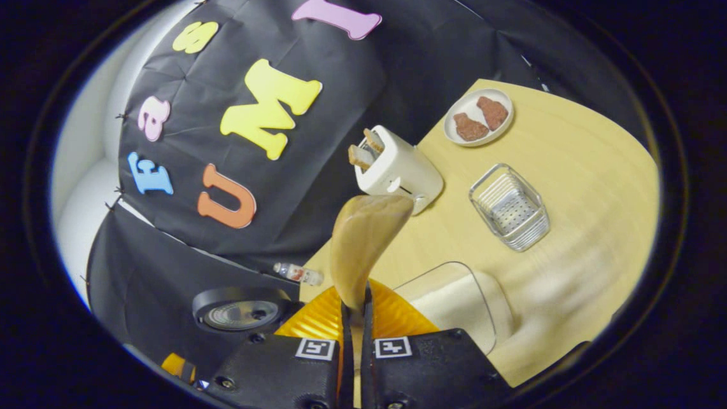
Query: Estimate depth: the white toaster at pixel x=398, y=170.
(A) 382 mm
(B) 542 mm
Result: A
Query: Which is at a greater distance from the camera, the light brown wooden spoon at pixel x=361, y=242 or pixel x=285, y=237?
(A) the light brown wooden spoon at pixel x=361, y=242
(B) pixel x=285, y=237
Result: B
Query: Please determine how far apart pixel x=485, y=123 and the light brown wooden spoon at pixel x=361, y=242 are.
(A) 462 mm
(B) 300 mm
Result: A
Query: Pixel x=330, y=81 to the white toaster at pixel x=398, y=170, how far?
(A) 824 mm
(B) 457 mm
Result: B
Query: Depth to pixel x=352, y=231, please.
(A) 87 mm
(B) 51 mm
Result: A
Query: What's the depth to pixel x=330, y=81?
(A) 788 mm
(B) 553 mm
(C) 1122 mm
Result: B
Query: How far does pixel x=430, y=85 lie from the point of view of this shot?
(A) 573 mm
(B) 371 mm
Result: A
